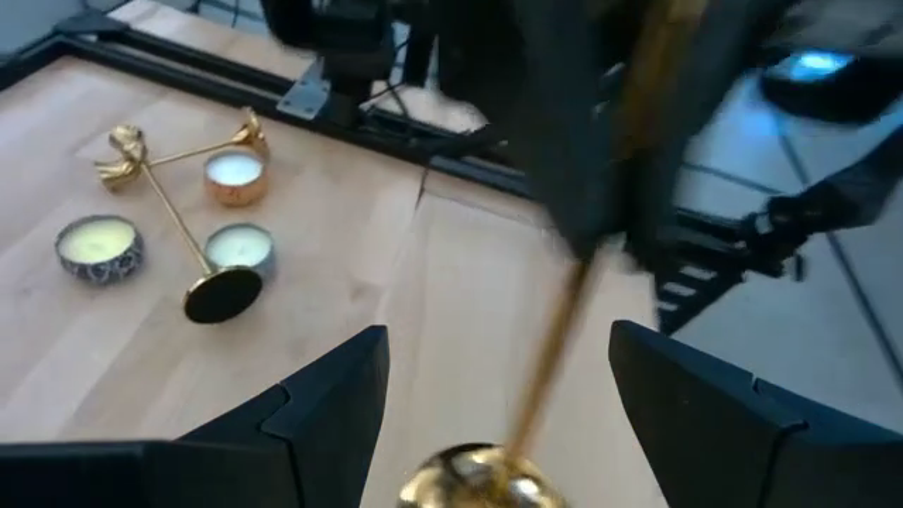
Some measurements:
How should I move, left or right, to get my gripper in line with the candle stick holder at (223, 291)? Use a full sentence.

With the gripper as reference, the candle stick holder at (223, 291) sits to the left.

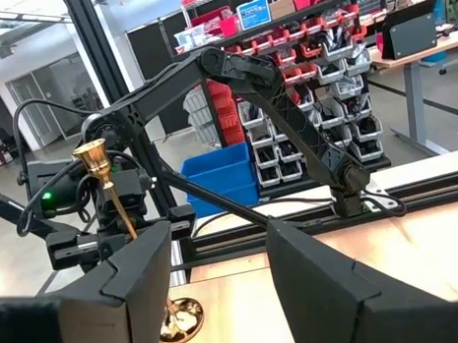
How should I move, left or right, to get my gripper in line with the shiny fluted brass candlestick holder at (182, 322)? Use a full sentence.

With the gripper as reference, the shiny fluted brass candlestick holder at (182, 322) sits to the left.

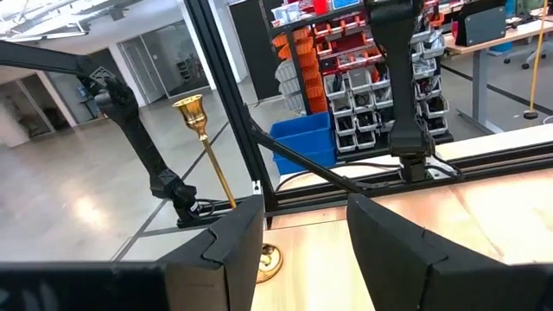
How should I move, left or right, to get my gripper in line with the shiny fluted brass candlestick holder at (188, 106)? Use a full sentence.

With the gripper as reference, the shiny fluted brass candlestick holder at (188, 106) sits to the left.

